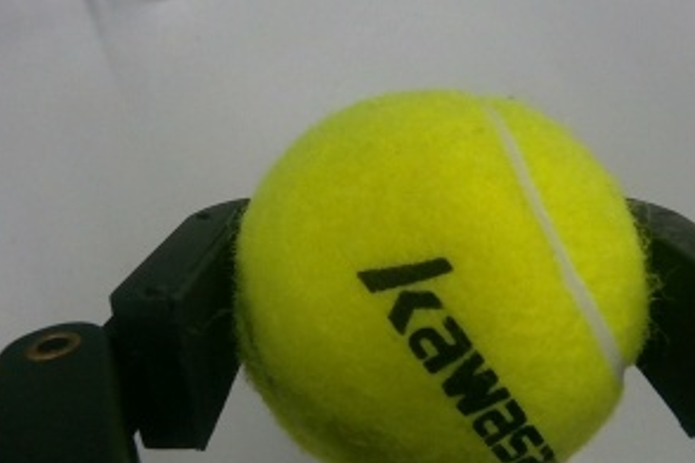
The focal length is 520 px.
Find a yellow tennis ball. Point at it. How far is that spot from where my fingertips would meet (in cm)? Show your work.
Where the fingertips would meet: pixel (432, 272), depth: about 11.2 cm
Yellow tennis ball: pixel (443, 294), depth: about 6.4 cm
Ahead = object depth - fingertip depth = 6.4 - 11.2 = -4.8 cm
Right of the fingertips: about -0.2 cm
Down from the fingertips: about 0.0 cm
Distance = sqrt(ahead^2 + right^2 + down^2) = sqrt((-4.8)^2 + (-0.2)^2 + 0.0^2) = 4.8 cm
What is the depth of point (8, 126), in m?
0.226
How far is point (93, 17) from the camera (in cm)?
23.6
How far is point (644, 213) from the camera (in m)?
0.092
